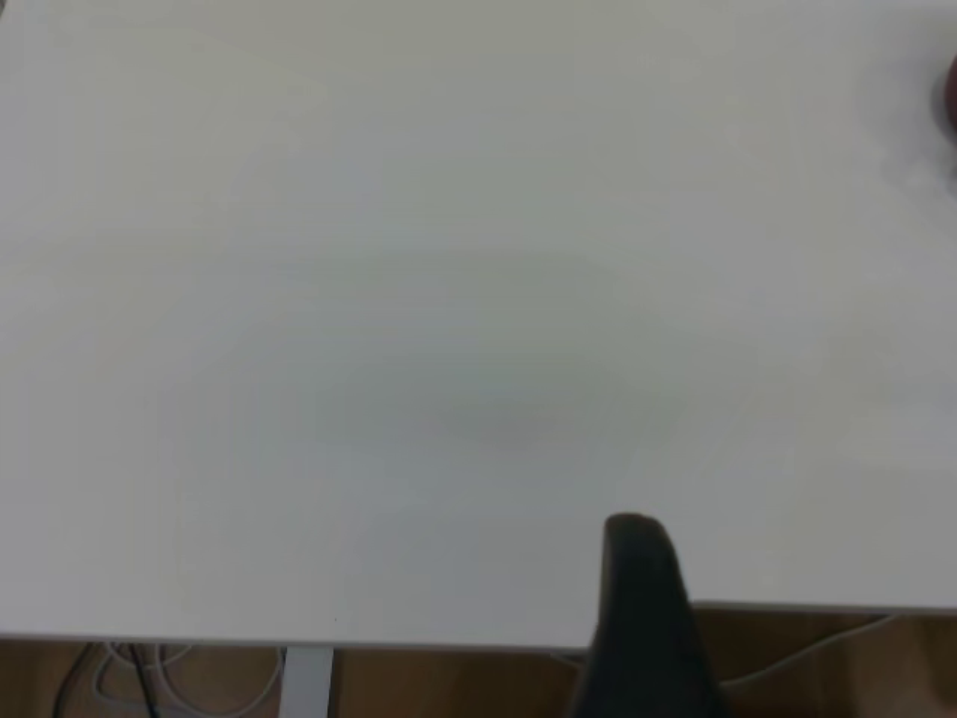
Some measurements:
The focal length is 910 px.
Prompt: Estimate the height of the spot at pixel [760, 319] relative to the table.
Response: 0 inches.

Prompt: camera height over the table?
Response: 18 inches.

